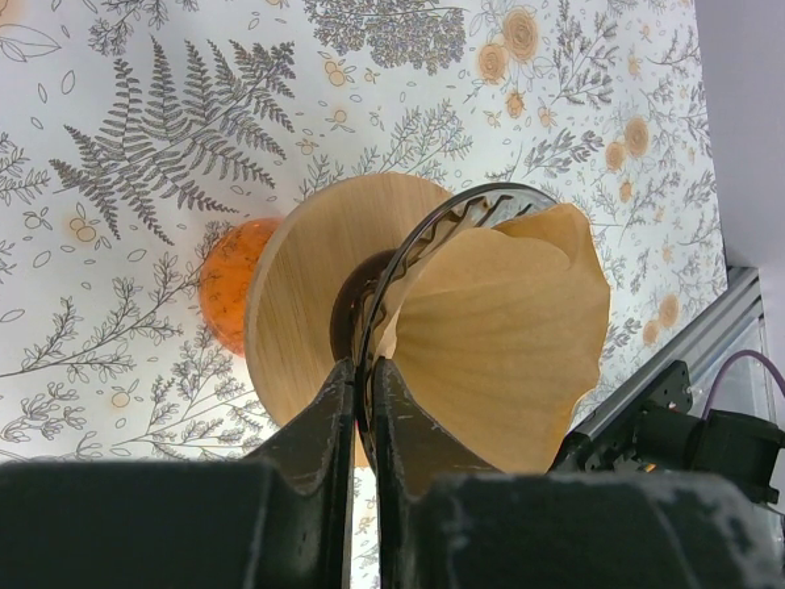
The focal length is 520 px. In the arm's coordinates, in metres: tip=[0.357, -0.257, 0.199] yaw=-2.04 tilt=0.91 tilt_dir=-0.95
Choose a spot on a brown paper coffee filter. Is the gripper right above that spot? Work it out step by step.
Brown paper coffee filter: at (502, 318)
Where the gripper would land: (302, 350)
Gap right in the picture ≈ 0.061 m
Gap up in the picture ≈ 0.012 m
Picture right, in the arm's axes = (cos(yaw), sin(yaw)) = (cos(-2.04), sin(-2.04)) = (-0.452, -0.892)
Picture up, in the arm's axes = (-sin(yaw), cos(yaw)) = (0.892, -0.452)
Move = gap right · picture right + gap up · picture up = 0.061 · (-0.452, -0.892) + 0.012 · (0.892, -0.452) = (-0.017, -0.060) m
Goal = tip + move = (0.357, -0.257) + (-0.017, -0.060) = (0.340, -0.317) m
Length of the move = √((-0.017)² + (-0.060)²) = 0.062 m
Lined up (within 0.02 m)? 0.062 ≥ 0.02, so no
